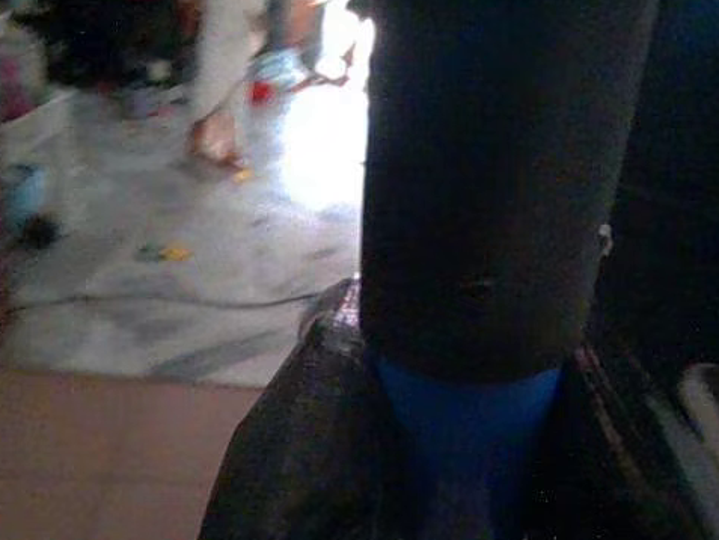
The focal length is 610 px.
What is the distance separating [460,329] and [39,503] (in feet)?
3.461

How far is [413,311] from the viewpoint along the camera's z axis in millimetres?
60

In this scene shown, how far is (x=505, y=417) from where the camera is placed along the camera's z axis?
64 millimetres

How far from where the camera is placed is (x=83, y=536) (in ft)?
2.968

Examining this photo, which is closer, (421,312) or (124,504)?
(421,312)

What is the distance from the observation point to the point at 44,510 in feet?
3.033

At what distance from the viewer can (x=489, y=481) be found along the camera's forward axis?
0.068 meters

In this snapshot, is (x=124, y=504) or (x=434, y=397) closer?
(x=434, y=397)

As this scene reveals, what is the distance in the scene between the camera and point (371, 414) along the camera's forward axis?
0.060 metres

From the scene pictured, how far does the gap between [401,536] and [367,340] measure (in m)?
0.024

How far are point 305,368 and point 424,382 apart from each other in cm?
1.3

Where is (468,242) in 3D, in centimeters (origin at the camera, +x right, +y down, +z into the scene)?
(1.0, -0.3, 5.5)

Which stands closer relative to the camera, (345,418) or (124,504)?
(345,418)

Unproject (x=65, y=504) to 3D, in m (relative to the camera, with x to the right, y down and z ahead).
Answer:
(-0.441, 0.353, 0.936)

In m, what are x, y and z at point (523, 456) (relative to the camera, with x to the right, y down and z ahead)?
(0.019, 0.021, 0.068)

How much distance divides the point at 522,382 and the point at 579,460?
0.010 metres

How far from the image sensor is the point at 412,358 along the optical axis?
0.063 meters

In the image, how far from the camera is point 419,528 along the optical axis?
2.76 inches

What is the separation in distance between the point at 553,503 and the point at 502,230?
0.034m

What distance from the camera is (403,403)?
2.56 inches
